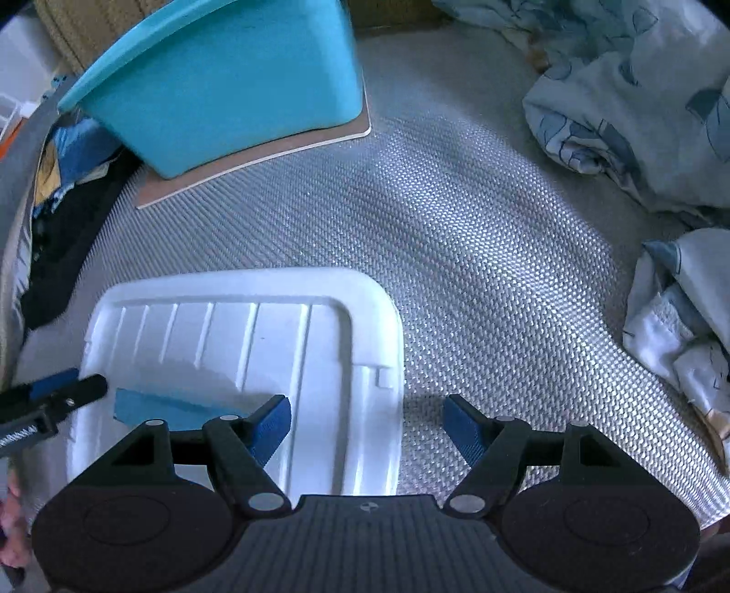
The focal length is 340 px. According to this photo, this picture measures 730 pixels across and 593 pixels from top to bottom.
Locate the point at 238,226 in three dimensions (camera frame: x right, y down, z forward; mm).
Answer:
(-94, -73, 233)

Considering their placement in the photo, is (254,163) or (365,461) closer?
(365,461)

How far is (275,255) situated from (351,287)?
0.237 ft

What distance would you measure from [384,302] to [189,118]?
22.2 cm

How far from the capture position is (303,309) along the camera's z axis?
180mm

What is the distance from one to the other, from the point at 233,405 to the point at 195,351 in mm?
44

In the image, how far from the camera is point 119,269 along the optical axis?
25.7 centimetres

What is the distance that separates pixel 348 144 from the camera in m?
0.239

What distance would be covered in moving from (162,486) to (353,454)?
0.340ft

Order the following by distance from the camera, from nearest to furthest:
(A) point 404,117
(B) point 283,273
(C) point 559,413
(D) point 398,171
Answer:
1. (C) point 559,413
2. (B) point 283,273
3. (D) point 398,171
4. (A) point 404,117

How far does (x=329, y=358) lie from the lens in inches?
6.60

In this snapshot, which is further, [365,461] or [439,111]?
[439,111]

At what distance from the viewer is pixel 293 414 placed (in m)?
0.162

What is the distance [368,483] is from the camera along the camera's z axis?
0.142 meters

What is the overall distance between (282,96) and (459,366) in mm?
226

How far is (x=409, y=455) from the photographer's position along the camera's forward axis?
15.2cm

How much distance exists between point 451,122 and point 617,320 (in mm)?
185

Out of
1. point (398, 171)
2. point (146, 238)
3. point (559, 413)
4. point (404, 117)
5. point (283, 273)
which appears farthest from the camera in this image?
point (146, 238)

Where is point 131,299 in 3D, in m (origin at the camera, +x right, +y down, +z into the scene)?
(-0.178, -0.019, 0.214)

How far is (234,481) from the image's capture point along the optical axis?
0.061 metres

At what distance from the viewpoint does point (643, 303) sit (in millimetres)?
138

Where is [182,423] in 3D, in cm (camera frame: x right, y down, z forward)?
(-10.5, 5.7, 17.0)

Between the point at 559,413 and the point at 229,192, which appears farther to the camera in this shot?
the point at 229,192
